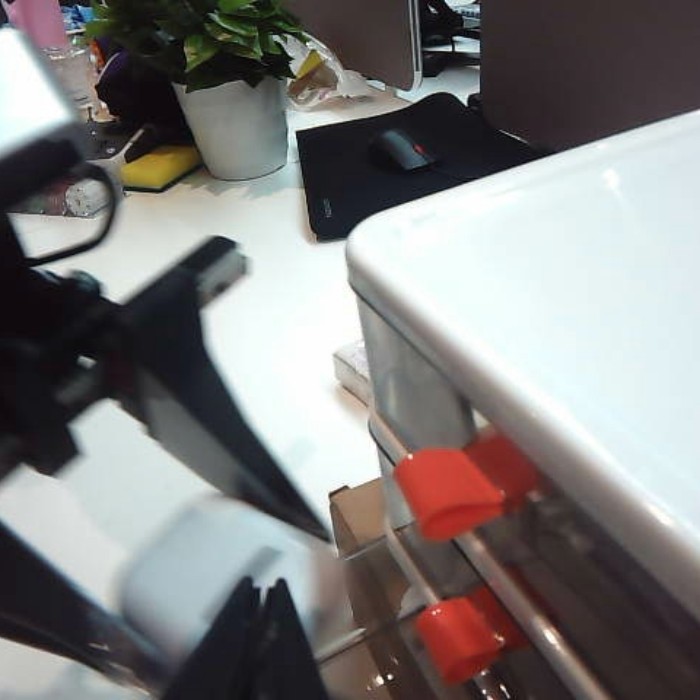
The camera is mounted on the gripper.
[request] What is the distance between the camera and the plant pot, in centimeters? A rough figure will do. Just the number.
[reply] 89
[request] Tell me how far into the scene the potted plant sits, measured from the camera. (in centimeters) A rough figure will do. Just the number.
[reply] 82
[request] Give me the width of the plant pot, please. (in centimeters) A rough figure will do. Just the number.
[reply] 13
